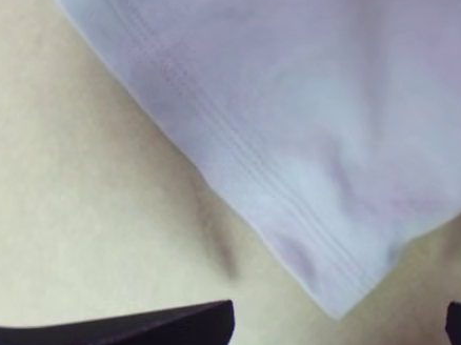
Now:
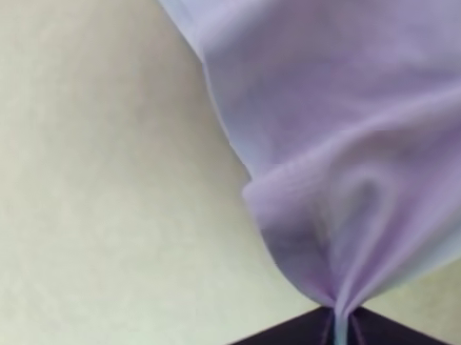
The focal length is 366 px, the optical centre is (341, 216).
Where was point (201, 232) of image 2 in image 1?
[89, 142]
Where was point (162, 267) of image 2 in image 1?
[62, 183]
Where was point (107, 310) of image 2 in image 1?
[28, 235]
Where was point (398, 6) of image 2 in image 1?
out of view
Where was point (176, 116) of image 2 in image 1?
[62, 34]
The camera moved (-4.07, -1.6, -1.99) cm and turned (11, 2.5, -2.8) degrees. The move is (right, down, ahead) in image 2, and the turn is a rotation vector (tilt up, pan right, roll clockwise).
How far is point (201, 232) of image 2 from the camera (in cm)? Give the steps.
Match in image 1: (89, 142)
Lens distortion: too large to triangulate
Depth by eye: about 12.0 cm
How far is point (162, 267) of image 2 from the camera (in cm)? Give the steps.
Match in image 1: (62, 183)
Lens distortion: too large to triangulate
Depth by eye: about 11.9 cm
